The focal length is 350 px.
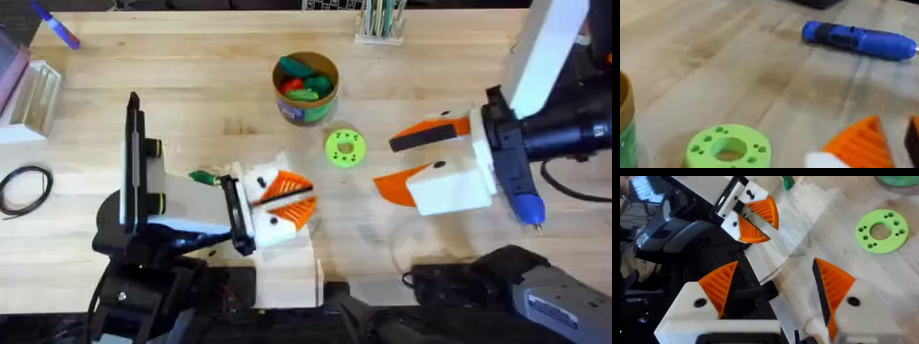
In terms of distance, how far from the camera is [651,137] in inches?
16.27

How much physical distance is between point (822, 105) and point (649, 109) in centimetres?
22.6

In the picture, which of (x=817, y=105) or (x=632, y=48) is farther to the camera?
(x=632, y=48)

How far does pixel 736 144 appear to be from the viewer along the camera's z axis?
0.39m

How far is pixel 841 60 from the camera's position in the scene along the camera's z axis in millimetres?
603

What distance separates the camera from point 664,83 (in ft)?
1.66

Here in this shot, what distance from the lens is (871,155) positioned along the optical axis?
0.415ft

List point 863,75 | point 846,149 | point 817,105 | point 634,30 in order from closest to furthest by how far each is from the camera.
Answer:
point 846,149, point 817,105, point 863,75, point 634,30

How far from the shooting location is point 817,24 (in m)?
0.64

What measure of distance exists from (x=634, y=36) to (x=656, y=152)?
0.961 ft

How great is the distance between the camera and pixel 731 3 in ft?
2.58

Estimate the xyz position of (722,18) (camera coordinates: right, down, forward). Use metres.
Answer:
(-0.090, -0.127, 0.712)

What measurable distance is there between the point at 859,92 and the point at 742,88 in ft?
0.58

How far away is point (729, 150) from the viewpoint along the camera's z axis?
390 mm

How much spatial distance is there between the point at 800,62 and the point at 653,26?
27.6cm

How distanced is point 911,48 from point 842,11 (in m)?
0.25

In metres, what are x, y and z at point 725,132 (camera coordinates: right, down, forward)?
(-0.049, 0.055, 0.399)

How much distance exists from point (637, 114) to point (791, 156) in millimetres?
198

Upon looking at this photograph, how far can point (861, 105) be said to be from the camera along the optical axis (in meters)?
0.49

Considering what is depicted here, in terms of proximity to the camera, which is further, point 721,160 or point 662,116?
point 662,116

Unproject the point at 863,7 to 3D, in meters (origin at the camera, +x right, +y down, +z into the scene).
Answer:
(0.232, -0.189, 0.849)

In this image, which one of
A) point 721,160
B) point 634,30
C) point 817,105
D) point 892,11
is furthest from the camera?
point 892,11

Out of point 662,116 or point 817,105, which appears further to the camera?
point 817,105
